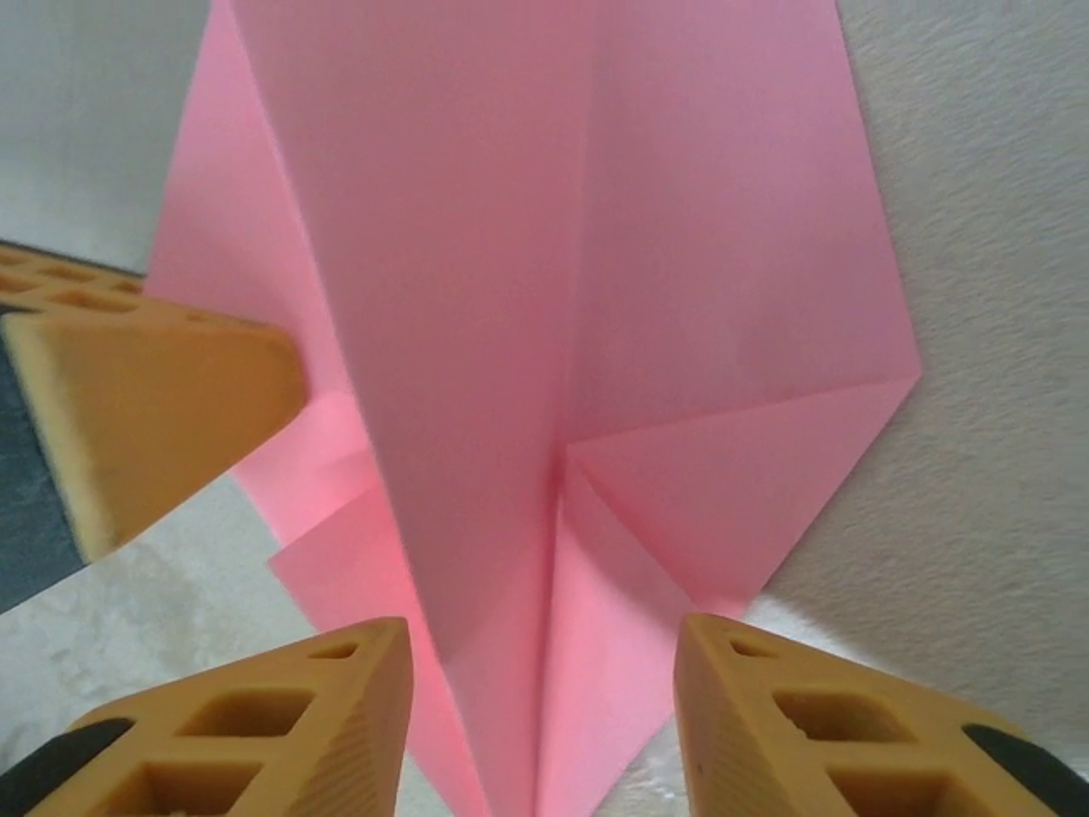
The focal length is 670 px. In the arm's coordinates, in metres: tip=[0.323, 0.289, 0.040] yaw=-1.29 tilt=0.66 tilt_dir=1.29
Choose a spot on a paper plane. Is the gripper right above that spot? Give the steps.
Paper plane: pixel (562, 307)
Where the gripper would land: (625, 587)
Gap right in the picture ~ -0.011 m
Gap up in the picture ~ 0.048 m
Picture right, in the arm's axes = (cos(yaw), sin(yaw)) = (cos(-1.29), sin(-1.29)) = (0.277, -0.961)
Picture up, in the arm's axes = (-sin(yaw), cos(yaw)) = (0.961, 0.277)
Move = gap right * picture right + gap up * picture up = -0.011 * (0.277, -0.961) + 0.048 * (0.961, 0.277) = (0.043, 0.024) m
Target = tip + move = (0.323, 0.289) + (0.043, 0.024) = (0.366, 0.313) m
Distance to move = sqrt(0.043**2 + 0.024**2) = 0.049 m
Lined up (within 0.02 m)? 0.049 >= 0.02, so no
